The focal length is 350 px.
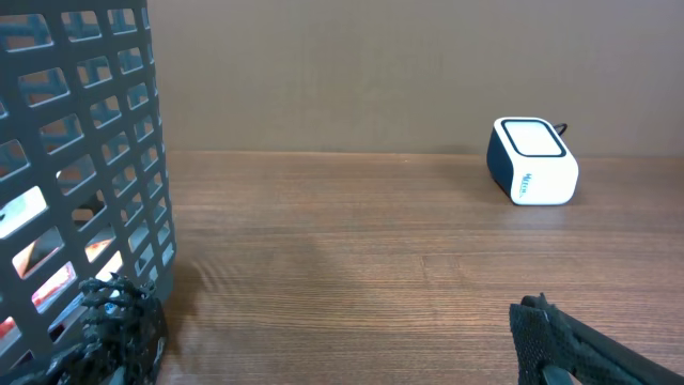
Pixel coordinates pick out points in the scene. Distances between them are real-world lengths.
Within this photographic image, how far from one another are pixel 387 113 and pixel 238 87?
0.256 metres

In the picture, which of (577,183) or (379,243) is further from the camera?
(577,183)

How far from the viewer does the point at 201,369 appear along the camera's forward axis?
0.866 feet

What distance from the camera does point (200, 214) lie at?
44.4cm

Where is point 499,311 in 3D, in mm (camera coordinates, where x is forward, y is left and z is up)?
(316, -143, -108)

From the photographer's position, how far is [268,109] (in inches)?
23.60

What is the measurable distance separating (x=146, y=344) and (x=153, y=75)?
0.780ft

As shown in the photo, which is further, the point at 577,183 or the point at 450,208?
the point at 577,183

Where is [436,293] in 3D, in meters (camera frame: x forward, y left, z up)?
(0.334, -0.090, -0.097)

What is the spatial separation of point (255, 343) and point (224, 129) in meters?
0.432

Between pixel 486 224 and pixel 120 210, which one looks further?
pixel 486 224

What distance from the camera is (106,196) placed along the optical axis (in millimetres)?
210

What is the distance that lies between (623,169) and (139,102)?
70.2 cm

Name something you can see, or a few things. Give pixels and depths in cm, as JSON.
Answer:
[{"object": "basket wall", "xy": [74, 160], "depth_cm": 18.1}, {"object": "scanner", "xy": [531, 162], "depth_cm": 45.5}]

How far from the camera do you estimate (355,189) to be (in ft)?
1.654

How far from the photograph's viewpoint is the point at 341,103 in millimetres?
593

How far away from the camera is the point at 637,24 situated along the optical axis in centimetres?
52.2

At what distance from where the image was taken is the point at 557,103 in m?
0.585
